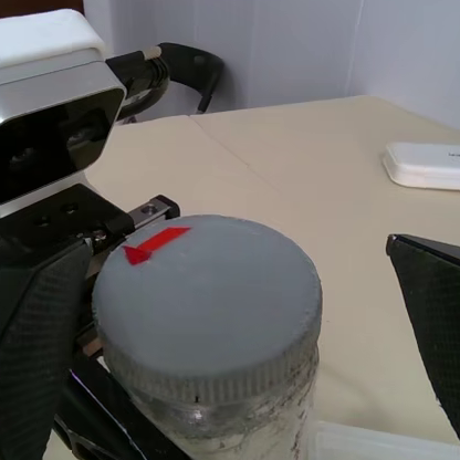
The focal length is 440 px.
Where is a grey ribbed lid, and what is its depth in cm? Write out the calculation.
Position in the image: (211, 322)
Edge pixels: (94, 309), (320, 309)
Size in pixels = 320 − 94 = 226 px
Physical size ≈ 4.7 cm
Distance = focal length × physical size / size in pixels = 440 × 4.7 / 226 = 9.2 cm
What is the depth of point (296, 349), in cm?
8.4
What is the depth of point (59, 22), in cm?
11.2
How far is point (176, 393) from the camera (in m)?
0.080
